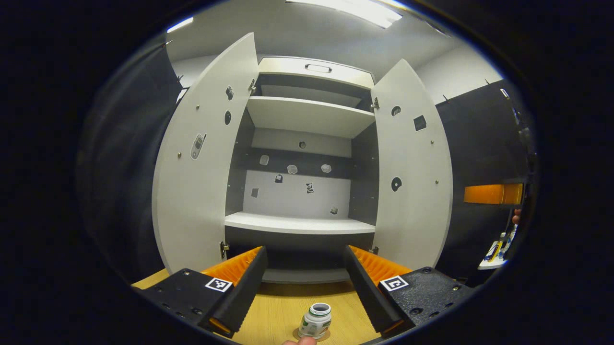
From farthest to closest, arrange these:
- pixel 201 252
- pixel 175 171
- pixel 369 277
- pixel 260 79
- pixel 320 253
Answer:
pixel 320 253 → pixel 260 79 → pixel 201 252 → pixel 175 171 → pixel 369 277

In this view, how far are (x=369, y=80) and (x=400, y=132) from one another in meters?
0.39

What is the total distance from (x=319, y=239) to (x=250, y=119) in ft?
2.31

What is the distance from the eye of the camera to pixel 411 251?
0.27 m

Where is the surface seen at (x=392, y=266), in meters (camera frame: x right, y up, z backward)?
(0.067, -0.081, -0.084)

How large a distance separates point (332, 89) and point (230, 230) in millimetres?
768

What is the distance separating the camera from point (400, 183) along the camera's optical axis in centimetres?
37.1

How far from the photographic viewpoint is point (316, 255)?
24.50 inches

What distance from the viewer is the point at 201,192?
0.844 ft

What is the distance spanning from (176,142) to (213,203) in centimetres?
20.2

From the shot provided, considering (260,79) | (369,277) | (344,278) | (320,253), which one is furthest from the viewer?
(320,253)

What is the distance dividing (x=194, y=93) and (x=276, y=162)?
55.7cm

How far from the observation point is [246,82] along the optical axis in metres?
0.39

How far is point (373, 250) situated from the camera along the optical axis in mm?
422

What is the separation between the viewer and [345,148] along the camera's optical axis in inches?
30.45

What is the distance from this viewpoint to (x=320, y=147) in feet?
2.48

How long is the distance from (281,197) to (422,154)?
1.980 ft

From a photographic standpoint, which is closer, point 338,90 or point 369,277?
point 369,277

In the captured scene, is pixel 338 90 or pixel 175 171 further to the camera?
pixel 338 90

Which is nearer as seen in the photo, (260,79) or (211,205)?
(211,205)

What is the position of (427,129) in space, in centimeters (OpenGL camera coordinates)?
(29.4, 12.3, -26.9)

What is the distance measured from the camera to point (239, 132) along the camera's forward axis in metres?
0.49

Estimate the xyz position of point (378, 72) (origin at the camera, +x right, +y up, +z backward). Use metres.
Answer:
(0.357, 0.569, -0.530)
